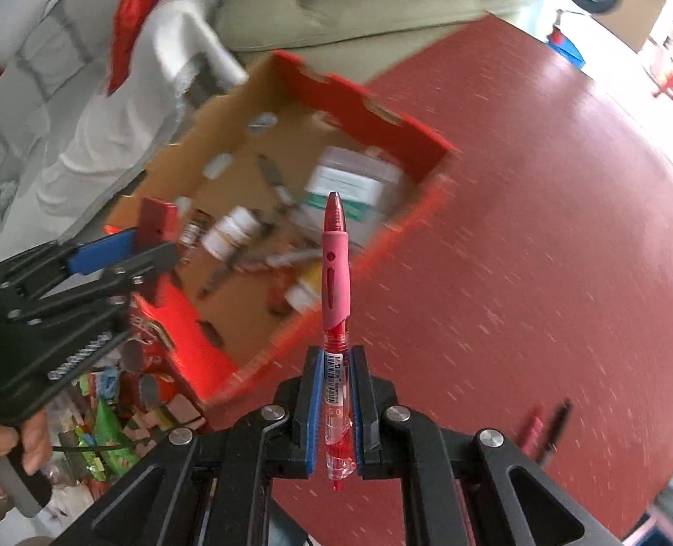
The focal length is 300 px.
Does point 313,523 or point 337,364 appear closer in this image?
point 337,364

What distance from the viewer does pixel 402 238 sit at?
0.29 meters

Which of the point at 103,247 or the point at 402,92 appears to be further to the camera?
the point at 402,92

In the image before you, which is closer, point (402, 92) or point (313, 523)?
point (313, 523)

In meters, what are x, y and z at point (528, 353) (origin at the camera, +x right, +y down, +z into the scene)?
(0.186, 0.077, 0.240)

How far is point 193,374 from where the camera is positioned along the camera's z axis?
0.22m

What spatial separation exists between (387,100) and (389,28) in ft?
1.67

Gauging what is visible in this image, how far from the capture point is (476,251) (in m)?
0.27

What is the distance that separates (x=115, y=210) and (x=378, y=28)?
0.74 metres

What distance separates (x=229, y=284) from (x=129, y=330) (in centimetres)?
20.3

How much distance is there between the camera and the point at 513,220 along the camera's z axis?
0.27m

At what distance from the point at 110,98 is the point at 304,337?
0.98 meters

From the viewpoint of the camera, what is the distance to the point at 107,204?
1.02 meters

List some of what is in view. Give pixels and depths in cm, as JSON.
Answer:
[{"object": "red box", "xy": [154, 225], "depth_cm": 16.6}, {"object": "red pen", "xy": [334, 285], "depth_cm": 11.6}, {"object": "red tabletop", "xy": [552, 236], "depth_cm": 25.4}]

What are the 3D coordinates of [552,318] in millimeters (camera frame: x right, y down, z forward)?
(215, 45, 241)

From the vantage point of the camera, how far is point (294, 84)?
303mm

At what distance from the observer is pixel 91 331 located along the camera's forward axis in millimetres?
92

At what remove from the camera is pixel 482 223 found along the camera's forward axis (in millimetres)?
273
